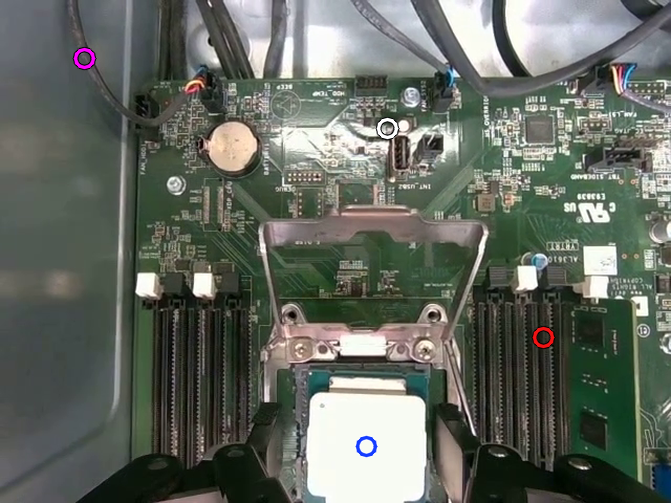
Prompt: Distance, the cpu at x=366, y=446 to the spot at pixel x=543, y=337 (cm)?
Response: 7.8

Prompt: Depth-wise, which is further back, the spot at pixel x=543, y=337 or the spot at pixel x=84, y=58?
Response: spot at pixel x=543, y=337

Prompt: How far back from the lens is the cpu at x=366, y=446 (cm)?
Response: 14.9

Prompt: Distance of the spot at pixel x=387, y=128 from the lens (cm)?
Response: 16.7

